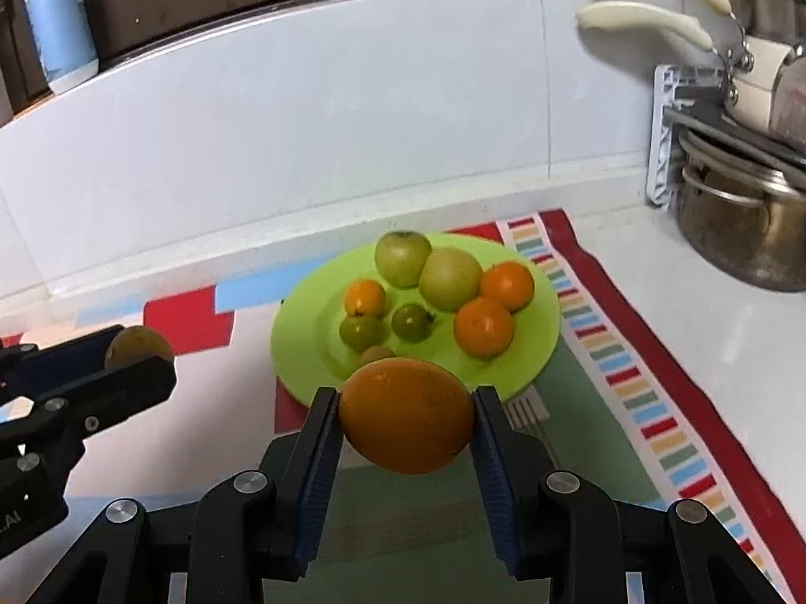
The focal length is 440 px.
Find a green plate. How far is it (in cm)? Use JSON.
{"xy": [309, 354], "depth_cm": 31.8}
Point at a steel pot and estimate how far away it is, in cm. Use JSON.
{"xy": [743, 217], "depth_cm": 29.9}
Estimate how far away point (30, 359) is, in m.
0.12
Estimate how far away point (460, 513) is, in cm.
21.4
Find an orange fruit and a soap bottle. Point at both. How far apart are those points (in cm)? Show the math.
Orange fruit: at (404, 412), depth ≈ 10.1 cm
Soap bottle: at (57, 55), depth ≈ 28.2 cm
Offset in the image plane ≈ 41.0 cm
Depth offset = 28.2 − 10.1 = 18.1 cm
Total distance = √(offset in the image plane² + depth offset²) = √(41.0² + 18.1²) = 44.8 cm
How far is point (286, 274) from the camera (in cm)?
41.8
